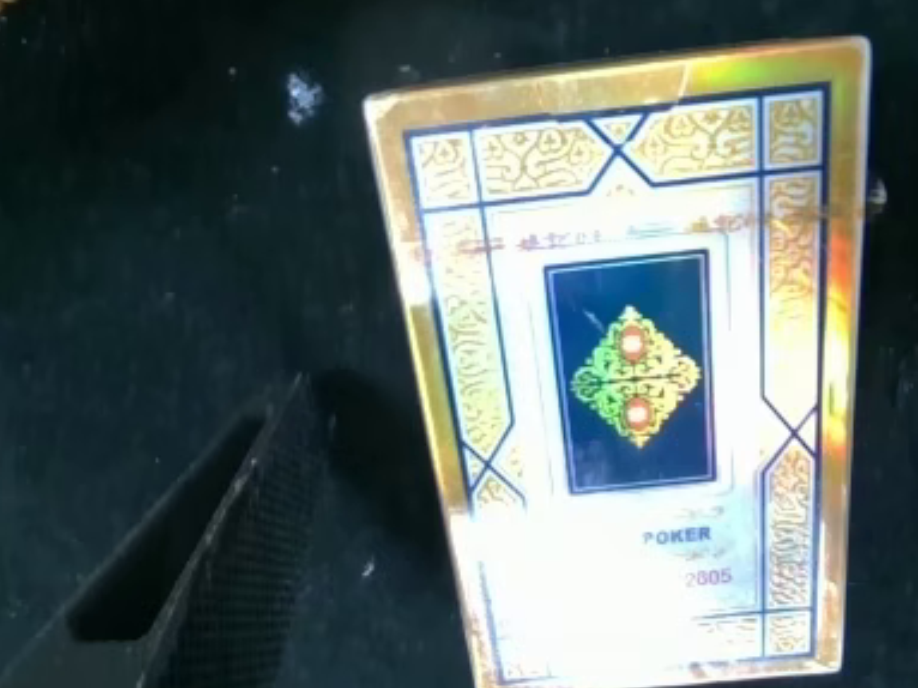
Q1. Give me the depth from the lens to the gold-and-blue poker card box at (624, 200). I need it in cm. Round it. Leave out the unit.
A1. 10

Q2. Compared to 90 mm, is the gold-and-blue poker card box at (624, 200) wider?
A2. No

